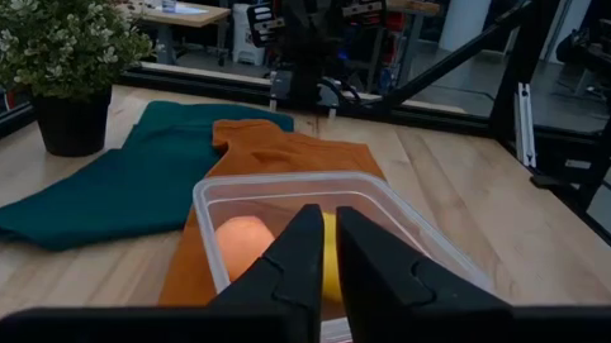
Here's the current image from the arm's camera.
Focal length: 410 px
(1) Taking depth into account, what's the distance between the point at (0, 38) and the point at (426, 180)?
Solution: roughly 0.50 m
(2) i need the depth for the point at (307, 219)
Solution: About 0.10 m from the camera.
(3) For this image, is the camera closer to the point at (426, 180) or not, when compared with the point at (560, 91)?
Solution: Yes.
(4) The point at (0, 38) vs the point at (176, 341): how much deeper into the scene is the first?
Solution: 0.31 m, approximately.
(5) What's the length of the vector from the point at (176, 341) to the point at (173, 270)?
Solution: Roughly 0.31 m in a straight line.
